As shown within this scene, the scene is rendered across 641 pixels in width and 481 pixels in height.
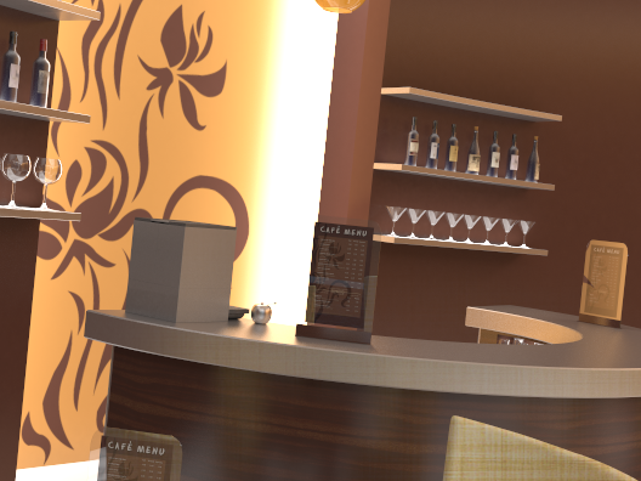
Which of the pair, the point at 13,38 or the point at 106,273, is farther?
the point at 106,273

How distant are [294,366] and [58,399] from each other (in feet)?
9.34

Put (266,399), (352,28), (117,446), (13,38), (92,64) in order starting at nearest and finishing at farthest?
(117,446), (266,399), (13,38), (92,64), (352,28)

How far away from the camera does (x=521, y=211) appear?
7.07m

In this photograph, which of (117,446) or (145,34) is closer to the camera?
(117,446)

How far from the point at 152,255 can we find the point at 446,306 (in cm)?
336

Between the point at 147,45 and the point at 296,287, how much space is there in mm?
1915

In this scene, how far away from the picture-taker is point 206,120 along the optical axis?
6.42 metres

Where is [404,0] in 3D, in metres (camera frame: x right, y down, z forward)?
(0.51, -1.43, 6.42)

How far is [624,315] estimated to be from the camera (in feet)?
24.5

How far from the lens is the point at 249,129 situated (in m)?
6.67

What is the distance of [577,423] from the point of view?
3605 mm

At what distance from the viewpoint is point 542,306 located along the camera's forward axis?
23.6 ft

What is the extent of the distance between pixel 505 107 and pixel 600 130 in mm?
1032

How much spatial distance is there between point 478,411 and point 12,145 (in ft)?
7.79

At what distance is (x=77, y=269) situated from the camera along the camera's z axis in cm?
588

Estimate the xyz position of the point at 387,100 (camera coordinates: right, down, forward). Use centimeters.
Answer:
(40, -84, 640)

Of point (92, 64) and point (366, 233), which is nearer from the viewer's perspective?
point (366, 233)

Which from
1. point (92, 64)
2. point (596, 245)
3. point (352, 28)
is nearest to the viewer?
point (596, 245)

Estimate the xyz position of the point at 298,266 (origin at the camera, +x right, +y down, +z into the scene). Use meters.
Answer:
(-0.15, 0.17, 7.08)

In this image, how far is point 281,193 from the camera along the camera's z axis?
6907 millimetres

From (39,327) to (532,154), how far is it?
324cm

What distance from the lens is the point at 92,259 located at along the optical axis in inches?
234
